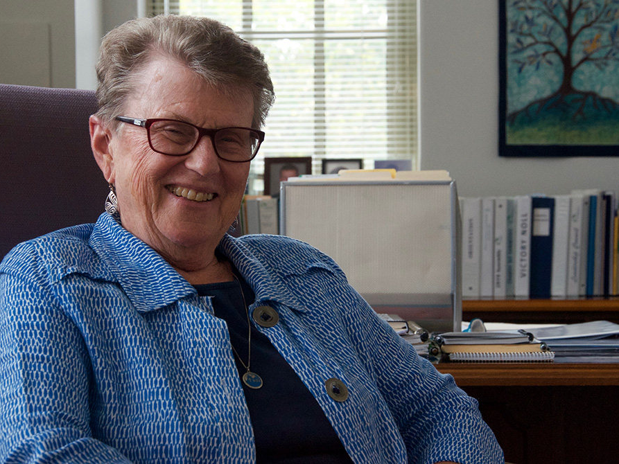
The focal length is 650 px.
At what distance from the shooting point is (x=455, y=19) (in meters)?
2.88

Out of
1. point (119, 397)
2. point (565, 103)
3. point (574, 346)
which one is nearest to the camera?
point (119, 397)

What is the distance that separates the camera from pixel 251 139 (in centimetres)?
101

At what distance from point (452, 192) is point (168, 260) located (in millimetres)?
746

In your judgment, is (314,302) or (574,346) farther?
(574,346)

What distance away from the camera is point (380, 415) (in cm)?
99

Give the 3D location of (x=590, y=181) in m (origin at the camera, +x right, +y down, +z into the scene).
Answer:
(1.25, -0.23, 2.90)

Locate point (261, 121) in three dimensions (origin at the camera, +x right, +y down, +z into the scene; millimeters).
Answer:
(-80, -184, 1078)

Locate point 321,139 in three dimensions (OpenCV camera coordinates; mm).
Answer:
(61, -455, 3183)

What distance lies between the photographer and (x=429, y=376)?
1082mm

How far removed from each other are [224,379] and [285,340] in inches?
5.2

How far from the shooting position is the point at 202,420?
0.79 meters

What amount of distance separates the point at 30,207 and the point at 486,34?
2.37 m

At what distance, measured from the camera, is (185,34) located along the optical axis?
3.05 ft

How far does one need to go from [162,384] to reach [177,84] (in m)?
0.42

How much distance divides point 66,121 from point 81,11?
1.61 metres

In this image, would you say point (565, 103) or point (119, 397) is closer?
point (119, 397)

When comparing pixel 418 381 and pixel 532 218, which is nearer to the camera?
pixel 418 381

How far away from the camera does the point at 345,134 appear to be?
3182mm

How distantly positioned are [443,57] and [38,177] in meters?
2.22

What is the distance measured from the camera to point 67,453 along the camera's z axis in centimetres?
69

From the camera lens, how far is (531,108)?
2.87 m

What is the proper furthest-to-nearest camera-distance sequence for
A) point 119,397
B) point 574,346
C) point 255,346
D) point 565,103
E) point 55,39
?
point 565,103 → point 55,39 → point 574,346 → point 255,346 → point 119,397
